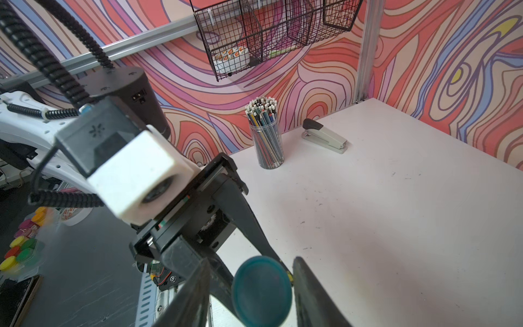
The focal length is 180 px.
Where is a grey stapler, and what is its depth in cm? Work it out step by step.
Pixel: (318, 134)
Opposite edges: (303, 127), (347, 145)
Span in the image = √((347 - 303)² + (145 - 127)²) = 48 px
Real span ≈ 14.3 cm
Distance = focal length × real span / span in the image = 180 × 14.3 / 48 = 53.6 cm
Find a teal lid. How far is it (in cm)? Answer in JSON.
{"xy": [262, 290], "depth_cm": 10.0}
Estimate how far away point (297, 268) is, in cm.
8.5
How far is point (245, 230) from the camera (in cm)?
13.5
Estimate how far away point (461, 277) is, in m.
0.298
